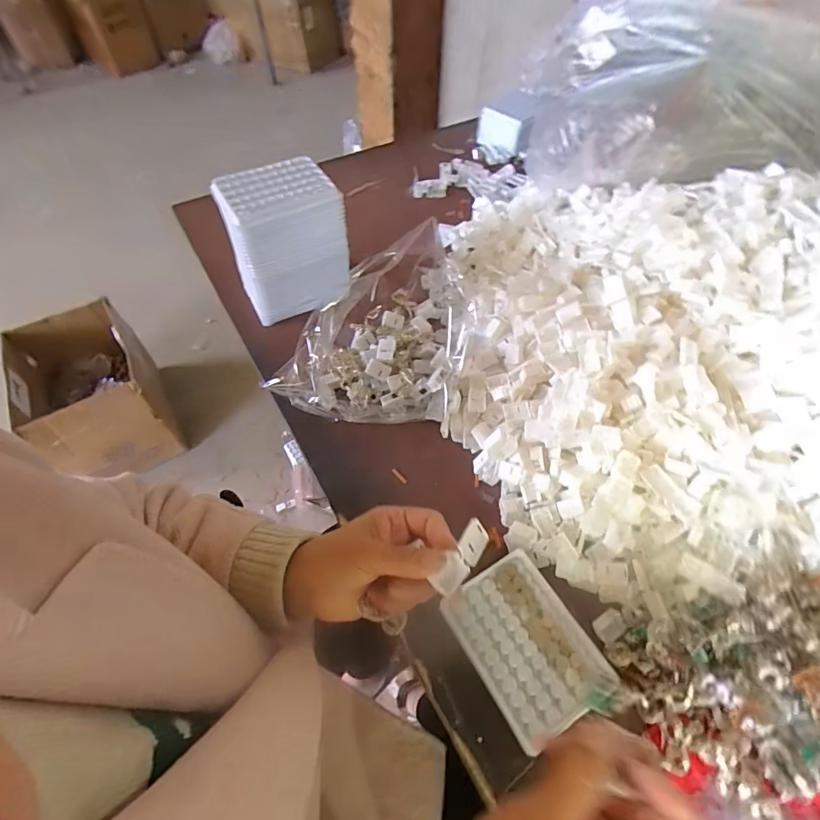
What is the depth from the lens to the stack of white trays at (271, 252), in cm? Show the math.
Edges: (264, 166), (314, 310)
Actual size across the line of sight: about 19.5 cm
Apparent size = sqrt((314 - 264)^2 + (310 - 166)^2) = 152 px
Focal length: about 450 px
Depth = focal length * actual size / apparent size = 450 * 19.5 / 152 = 57.7 cm
